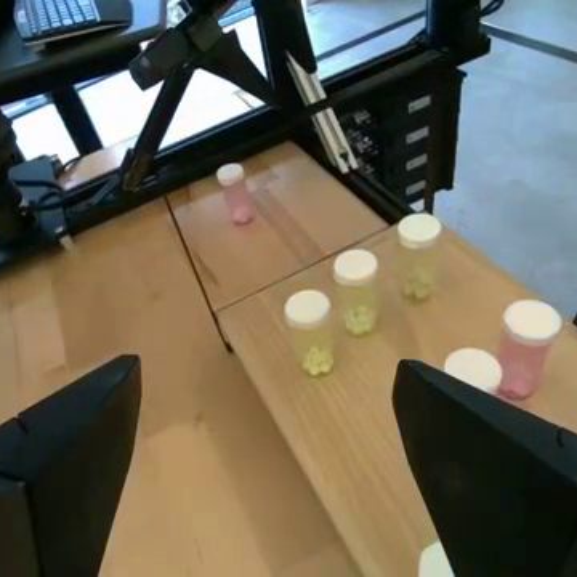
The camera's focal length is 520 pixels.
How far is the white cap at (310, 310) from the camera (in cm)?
31.2
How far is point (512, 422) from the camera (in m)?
0.074
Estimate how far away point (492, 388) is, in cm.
25.1
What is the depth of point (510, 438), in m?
0.070
